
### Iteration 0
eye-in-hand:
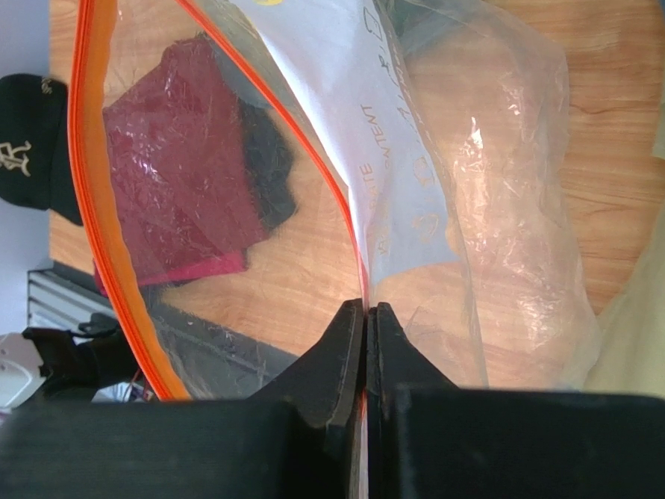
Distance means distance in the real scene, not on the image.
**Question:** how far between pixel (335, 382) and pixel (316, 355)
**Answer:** 1.5cm.


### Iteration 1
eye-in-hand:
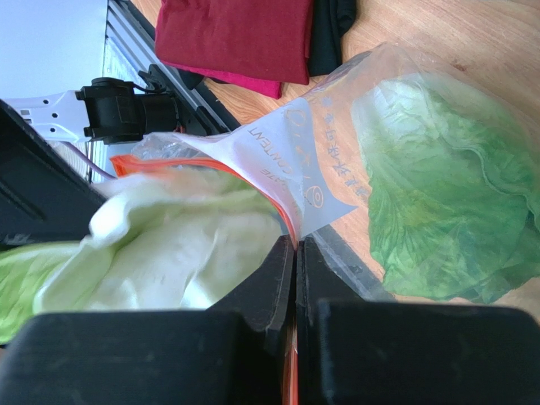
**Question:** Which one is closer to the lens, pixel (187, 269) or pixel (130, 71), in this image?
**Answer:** Pixel (187, 269).

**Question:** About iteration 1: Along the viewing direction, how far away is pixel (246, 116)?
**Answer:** 48.3cm.

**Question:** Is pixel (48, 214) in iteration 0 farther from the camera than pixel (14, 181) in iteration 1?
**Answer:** Yes.

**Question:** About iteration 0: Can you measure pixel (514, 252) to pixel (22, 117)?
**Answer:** 65.8cm.

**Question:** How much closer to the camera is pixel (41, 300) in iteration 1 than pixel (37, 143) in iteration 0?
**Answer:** 53.2cm.

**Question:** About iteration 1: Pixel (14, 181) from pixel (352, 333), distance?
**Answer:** 17.4cm.

